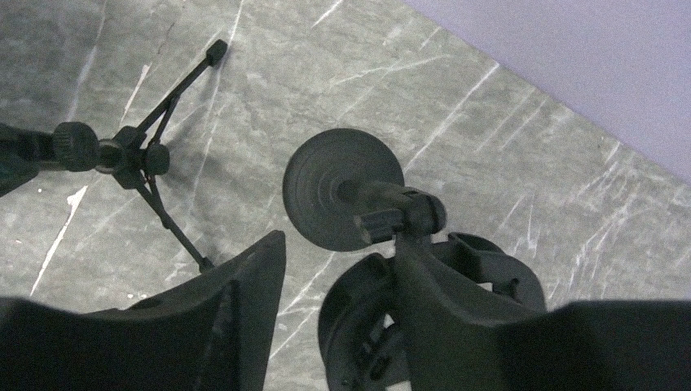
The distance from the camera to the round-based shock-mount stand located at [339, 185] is 306 millimeters.
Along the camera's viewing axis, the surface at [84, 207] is 287 millimeters out.
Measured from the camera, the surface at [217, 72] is 299 millimeters away.
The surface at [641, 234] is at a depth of 384 millimeters.
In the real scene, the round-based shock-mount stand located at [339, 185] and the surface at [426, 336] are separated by 235 millimeters, point to point.
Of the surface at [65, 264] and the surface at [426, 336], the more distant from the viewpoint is the surface at [65, 264].
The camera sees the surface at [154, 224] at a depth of 297 millimeters.
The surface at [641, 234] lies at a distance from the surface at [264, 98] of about 421 millimeters.
